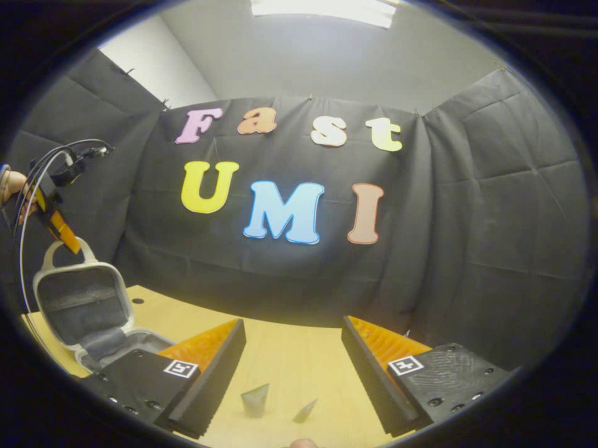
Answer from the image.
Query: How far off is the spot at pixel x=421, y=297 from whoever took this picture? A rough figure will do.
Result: The spot at pixel x=421, y=297 sits about 73 centimetres away.
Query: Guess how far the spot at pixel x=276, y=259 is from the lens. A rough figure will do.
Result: Roughly 83 centimetres from the viewpoint.
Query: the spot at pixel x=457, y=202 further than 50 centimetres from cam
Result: Yep
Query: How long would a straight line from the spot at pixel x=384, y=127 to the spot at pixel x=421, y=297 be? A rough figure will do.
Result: Best guess: 102 centimetres.
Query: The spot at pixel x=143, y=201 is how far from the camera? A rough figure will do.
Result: It's roughly 87 centimetres from the lens.
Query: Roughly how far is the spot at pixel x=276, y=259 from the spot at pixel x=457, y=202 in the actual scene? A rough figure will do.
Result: Looks like 87 centimetres.
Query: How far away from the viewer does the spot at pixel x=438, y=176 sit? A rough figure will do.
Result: Estimated at 81 centimetres.
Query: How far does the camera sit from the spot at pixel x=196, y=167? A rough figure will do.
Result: Close to 92 centimetres.
